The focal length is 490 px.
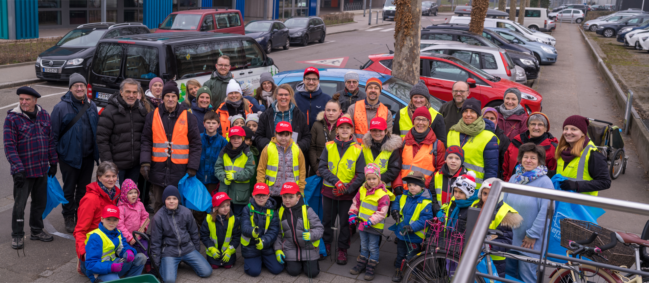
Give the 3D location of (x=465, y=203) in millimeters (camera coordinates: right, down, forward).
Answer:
(1338, 583, 4645)

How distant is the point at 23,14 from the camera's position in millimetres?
20969

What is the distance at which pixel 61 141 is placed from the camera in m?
5.82

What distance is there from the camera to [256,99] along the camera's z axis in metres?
7.24

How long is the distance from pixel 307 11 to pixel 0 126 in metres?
35.6

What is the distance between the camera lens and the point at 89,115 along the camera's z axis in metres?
5.95

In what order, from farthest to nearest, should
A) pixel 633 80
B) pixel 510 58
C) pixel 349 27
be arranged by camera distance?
pixel 349 27 → pixel 633 80 → pixel 510 58

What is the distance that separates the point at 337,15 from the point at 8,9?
28555mm

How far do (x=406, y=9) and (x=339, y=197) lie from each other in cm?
656

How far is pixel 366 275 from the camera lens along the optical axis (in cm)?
526

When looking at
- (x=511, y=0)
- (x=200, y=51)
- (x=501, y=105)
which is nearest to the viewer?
(x=501, y=105)

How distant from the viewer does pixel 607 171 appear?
16.1ft

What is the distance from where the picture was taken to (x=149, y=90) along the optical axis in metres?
6.62

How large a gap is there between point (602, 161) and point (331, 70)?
4903 millimetres

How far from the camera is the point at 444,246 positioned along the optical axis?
182 inches

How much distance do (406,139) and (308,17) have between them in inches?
901

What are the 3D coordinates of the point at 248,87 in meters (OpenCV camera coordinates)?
(-1.15, -0.83, 7.48)

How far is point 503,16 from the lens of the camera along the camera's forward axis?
101 feet

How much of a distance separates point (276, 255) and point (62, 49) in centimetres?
1292

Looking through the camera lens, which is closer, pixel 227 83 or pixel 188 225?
pixel 188 225

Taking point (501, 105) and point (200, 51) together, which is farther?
point (200, 51)

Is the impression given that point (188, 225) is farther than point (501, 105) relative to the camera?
No

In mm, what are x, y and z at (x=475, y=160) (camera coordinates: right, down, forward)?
(1681, 211, 5457)
